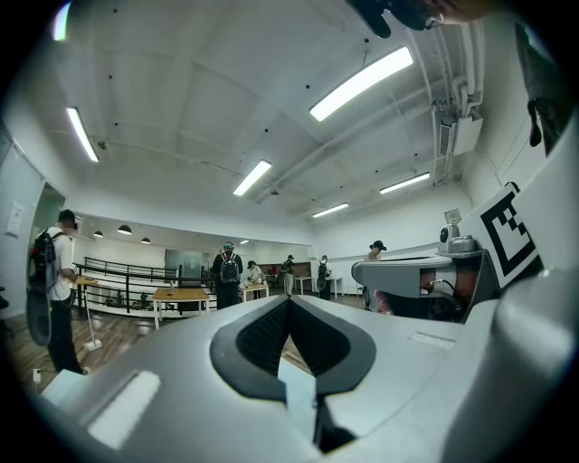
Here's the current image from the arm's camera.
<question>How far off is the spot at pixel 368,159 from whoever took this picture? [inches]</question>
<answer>102.0 in</answer>
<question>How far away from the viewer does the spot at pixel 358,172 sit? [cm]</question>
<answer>300.6 cm</answer>
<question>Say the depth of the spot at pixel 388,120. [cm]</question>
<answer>163.3 cm</answer>
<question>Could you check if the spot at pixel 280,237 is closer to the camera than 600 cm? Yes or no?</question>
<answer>yes</answer>
